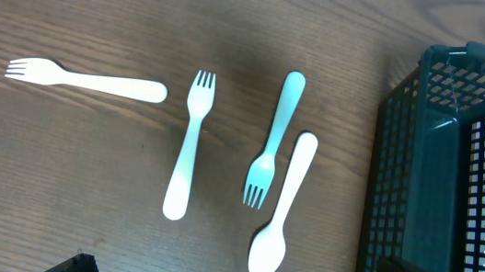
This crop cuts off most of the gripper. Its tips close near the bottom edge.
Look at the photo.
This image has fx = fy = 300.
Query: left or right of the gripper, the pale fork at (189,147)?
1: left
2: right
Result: 1: left
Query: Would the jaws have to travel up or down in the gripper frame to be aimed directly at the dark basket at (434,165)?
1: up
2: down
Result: 2: down
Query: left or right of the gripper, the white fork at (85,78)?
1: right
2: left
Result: 2: left
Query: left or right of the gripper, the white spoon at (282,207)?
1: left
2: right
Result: 2: right
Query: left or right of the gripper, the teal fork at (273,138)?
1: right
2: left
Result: 1: right
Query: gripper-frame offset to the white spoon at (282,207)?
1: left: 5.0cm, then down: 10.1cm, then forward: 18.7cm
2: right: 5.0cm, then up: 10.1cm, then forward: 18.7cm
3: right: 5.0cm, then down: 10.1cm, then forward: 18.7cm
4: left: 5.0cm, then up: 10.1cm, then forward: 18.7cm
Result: 3: right: 5.0cm, then down: 10.1cm, then forward: 18.7cm
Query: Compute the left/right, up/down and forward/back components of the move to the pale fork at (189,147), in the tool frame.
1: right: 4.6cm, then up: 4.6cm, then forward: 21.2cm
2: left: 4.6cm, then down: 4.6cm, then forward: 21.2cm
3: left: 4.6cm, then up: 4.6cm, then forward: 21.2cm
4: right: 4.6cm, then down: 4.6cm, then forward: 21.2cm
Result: 2: left: 4.6cm, then down: 4.6cm, then forward: 21.2cm
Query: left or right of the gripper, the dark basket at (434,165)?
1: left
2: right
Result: 2: right
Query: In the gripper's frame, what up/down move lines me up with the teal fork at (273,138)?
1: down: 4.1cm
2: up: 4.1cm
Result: 1: down: 4.1cm
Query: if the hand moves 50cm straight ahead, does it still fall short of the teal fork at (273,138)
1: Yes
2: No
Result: 2: No
